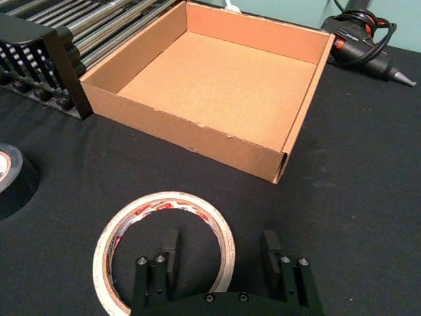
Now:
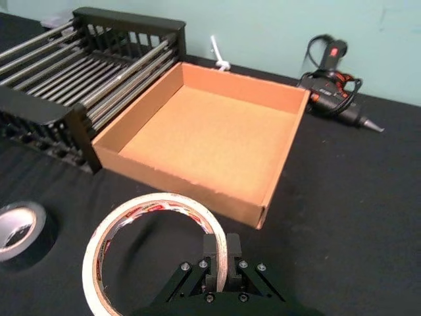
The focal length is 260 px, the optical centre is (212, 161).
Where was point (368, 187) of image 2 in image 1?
[400, 143]
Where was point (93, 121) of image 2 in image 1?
[81, 53]
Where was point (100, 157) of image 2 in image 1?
[89, 98]
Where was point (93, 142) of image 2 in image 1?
[81, 79]
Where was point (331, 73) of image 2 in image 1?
[361, 14]
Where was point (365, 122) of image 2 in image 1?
[395, 74]
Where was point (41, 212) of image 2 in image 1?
[16, 155]
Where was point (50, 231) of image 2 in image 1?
[29, 178]
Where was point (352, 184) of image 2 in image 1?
[381, 139]
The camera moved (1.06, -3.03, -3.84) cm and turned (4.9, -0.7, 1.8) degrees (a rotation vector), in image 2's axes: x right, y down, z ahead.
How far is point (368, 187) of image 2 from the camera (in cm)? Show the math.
Match in image 1: (400, 143)
Lens distortion: small
Corrected for the turn = (400, 143) rotated by (-4.9, 0.7, -1.8) degrees = (404, 159)
Disparity in x = 404 - 368 = 36 px
Pixels from centre = 404 - 212 = 192 px
Depth = (focal length * move right - pixels from centre * move ahead) / disparity = (260 * 1.06 - 192 * (-3.84)) / 36 = (275.6 - (-737.28)) / 36 = 1012.88 / 36 = 28.1 cm
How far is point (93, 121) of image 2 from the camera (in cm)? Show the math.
Match in image 1: (81, 53)
Lens distortion: small
Corrected for the turn = (81, 53) rotated by (-4.9, 0.7, -1.8) degrees = (86, 83)
Disparity in y = 83 - 121 = -38 px
Pixels from centre = 83 - 161 = -78 px
Depth = (focal length * move down - pixels from centre * move ahead) / disparity = (260 * (-3.03) - (-78) * (-3.84)) / (-38) = (-787.8 - 299.52) / (-38) = -1087.32 / (-38) = 28.6 cm
